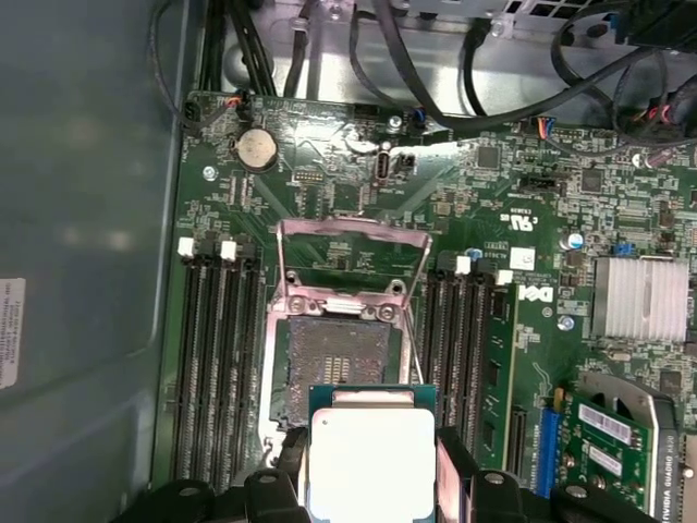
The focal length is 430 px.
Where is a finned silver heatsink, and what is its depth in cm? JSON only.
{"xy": [639, 304], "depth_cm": 22.1}
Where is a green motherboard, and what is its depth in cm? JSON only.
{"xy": [502, 202], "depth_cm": 23.2}
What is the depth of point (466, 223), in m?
0.231
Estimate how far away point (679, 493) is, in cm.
16.3
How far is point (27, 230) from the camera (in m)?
0.119
